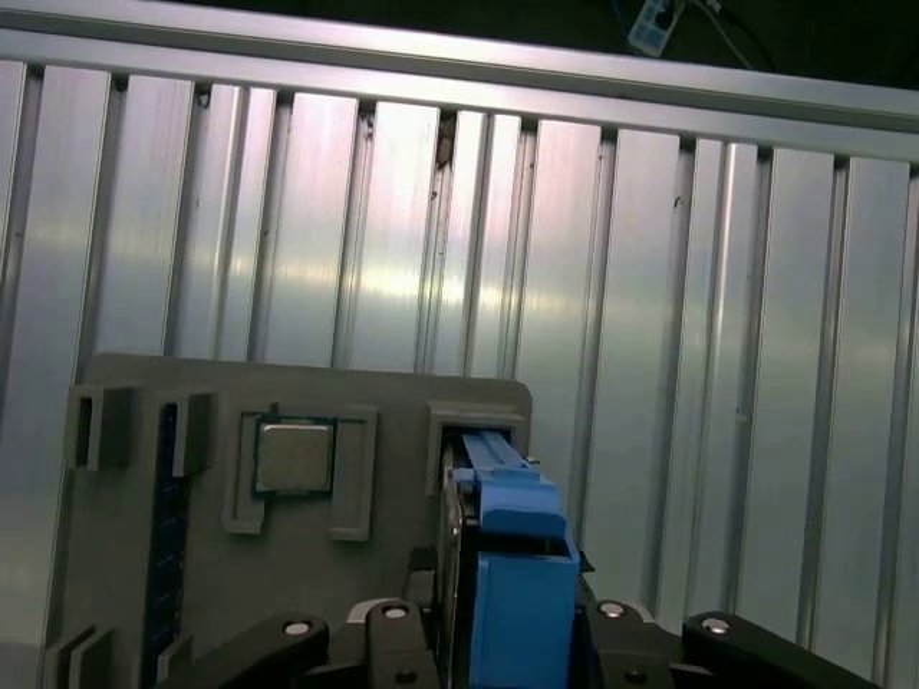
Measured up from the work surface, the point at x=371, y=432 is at 17 millimetres.
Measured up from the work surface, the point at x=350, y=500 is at 16 millimetres.
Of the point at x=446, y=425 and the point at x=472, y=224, the point at x=472, y=224 is lower.
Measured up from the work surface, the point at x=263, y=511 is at 17 millimetres.
